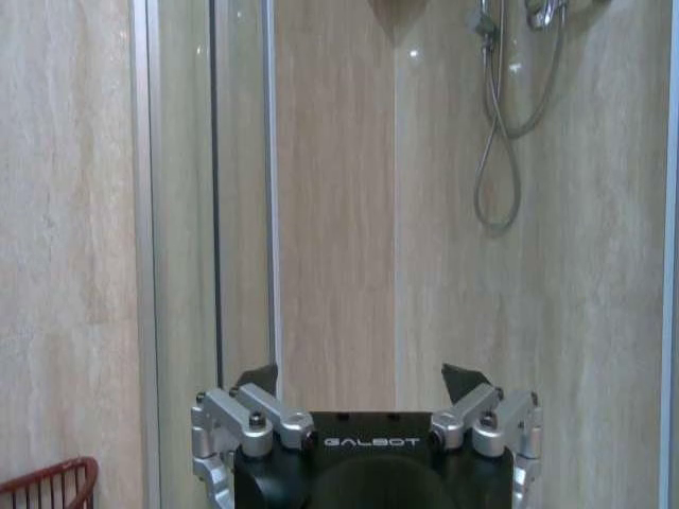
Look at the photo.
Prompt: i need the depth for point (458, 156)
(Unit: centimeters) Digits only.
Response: 108

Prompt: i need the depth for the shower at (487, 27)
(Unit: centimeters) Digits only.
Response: 95

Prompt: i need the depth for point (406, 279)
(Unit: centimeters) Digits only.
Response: 123

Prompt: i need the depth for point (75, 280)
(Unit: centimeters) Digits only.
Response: 68

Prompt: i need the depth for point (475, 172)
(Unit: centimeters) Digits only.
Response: 104

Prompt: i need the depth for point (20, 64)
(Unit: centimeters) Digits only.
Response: 62

